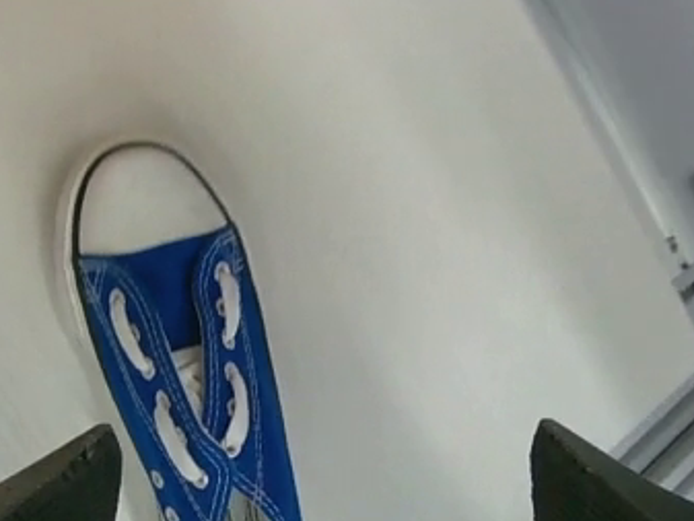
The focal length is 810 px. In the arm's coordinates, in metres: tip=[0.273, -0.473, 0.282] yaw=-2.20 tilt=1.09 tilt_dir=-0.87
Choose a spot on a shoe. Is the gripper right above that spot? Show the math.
Shoe: pixel (159, 283)
Where the gripper would land: (105, 458)
Offset right in the image ~ 0.013 m
Offset up in the image ~ 0.077 m
Image right, in the arm's axes = (cos(yaw), sin(yaw)) = (cos(-2.20), sin(-2.20)) = (-0.589, -0.808)
Image up, in the arm's axes = (-sin(yaw), cos(yaw)) = (0.808, -0.589)
Move = offset right * image right + offset up * image up = 0.013 * (-0.589, -0.808) + 0.077 * (0.808, -0.589) = (0.055, -0.056) m
Target = tip + move = (0.273, -0.473) + (0.055, -0.056) = (0.328, -0.529) m
Length of the move = sqrt(0.055**2 + (-0.056)**2) = 0.078 m
Lined up (within 0.02 m)? 0.078 >= 0.02, so no
